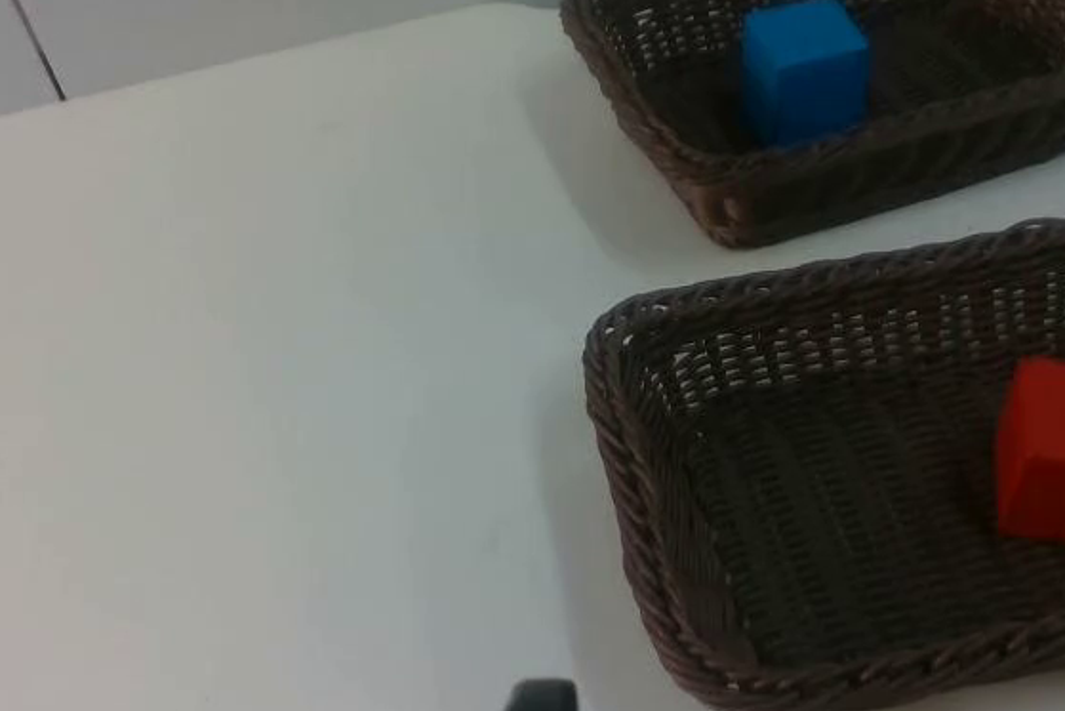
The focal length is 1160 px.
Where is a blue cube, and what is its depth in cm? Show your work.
Pixel: (806, 67)
Endpoints: (743, 81), (869, 63)
Size in the image = √((869 − 743)² + (81 − 63)²) = 127 px
Physical size ≈ 6.5 cm
Depth = focal length × physical size ÷ size in the image = 1160 × 6.5 ÷ 127 = 59.4 cm
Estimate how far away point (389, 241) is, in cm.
60.6
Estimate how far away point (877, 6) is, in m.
0.679
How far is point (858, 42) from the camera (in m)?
0.575
